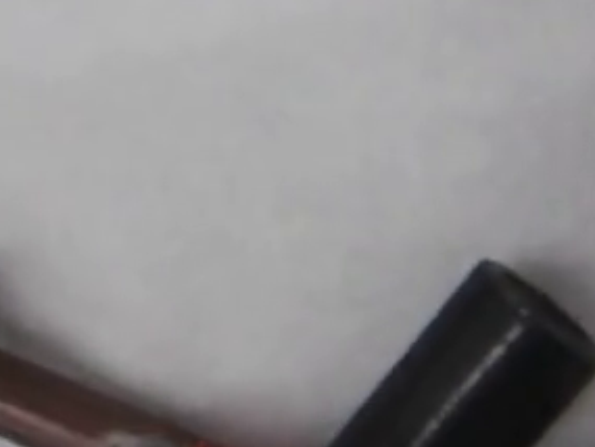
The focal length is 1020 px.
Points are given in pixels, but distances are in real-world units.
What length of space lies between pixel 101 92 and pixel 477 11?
0.048 m

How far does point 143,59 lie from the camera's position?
13.0cm

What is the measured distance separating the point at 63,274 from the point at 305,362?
0.109 feet

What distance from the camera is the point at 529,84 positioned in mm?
119

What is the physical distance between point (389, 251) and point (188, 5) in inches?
1.54

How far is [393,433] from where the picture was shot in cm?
11.5

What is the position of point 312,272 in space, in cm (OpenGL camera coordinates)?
(0.2, -0.6, -12.6)

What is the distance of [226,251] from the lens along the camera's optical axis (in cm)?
12.8

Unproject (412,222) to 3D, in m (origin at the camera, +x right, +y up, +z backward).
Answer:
(0.014, 0.000, -0.123)

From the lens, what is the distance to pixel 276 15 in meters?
0.126

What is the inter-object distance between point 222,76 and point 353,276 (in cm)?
3.0

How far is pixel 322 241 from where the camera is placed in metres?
0.126

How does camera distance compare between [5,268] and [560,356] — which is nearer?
[560,356]

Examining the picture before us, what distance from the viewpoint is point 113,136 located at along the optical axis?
0.431 ft

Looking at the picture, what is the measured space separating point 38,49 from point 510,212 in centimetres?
6.3

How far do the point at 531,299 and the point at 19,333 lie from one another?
2.61 inches

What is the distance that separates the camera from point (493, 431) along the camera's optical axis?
0.360 feet

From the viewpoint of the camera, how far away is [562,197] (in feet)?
0.390

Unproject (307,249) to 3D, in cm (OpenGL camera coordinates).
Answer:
(0.1, -0.3, -12.6)
